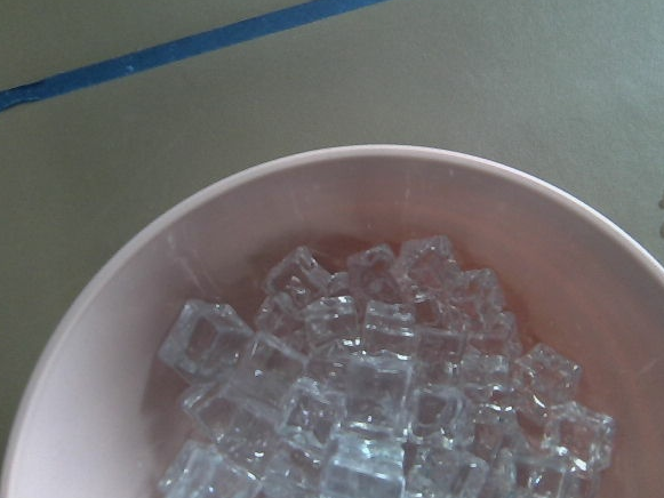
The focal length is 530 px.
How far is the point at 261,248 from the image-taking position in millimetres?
189

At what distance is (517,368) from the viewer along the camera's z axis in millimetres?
199

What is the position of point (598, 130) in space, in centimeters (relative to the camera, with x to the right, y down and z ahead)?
(12.5, -5.5, 24.4)

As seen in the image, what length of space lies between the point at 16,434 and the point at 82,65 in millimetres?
182

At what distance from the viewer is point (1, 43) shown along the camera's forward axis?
0.846 ft

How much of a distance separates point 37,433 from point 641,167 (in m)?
0.260

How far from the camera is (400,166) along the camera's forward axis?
150mm

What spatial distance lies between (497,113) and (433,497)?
6.61 inches

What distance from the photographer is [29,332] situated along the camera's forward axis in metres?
0.247

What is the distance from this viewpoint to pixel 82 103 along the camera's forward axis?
0.834 feet

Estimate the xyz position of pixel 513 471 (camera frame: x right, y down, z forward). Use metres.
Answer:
(0.064, 0.079, 0.187)

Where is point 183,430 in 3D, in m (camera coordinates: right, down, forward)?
(-0.057, 0.070, 0.205)

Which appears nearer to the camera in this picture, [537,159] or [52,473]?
[52,473]

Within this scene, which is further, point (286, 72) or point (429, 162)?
point (286, 72)

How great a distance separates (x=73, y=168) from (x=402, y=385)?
0.182 meters

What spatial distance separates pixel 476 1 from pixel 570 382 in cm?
17.9

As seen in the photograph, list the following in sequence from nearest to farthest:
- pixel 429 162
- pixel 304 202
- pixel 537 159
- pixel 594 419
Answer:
1. pixel 429 162
2. pixel 304 202
3. pixel 594 419
4. pixel 537 159

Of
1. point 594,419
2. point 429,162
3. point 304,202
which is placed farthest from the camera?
point 594,419

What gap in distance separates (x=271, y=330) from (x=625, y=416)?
0.129 m

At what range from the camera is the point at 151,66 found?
0.254 m

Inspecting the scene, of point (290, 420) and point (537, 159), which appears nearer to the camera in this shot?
point (290, 420)

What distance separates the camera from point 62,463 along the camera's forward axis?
0.159 m

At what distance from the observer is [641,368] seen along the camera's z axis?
0.165 m
